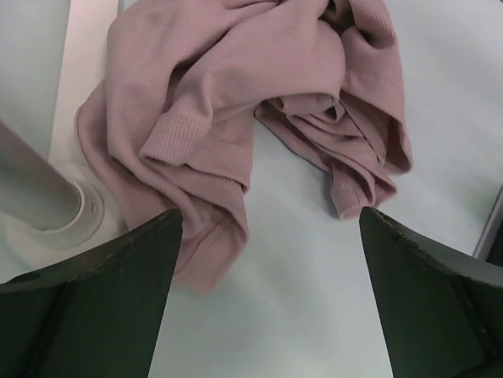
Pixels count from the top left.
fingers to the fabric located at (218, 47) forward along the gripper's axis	77 mm
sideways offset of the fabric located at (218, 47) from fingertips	left by 26 mm
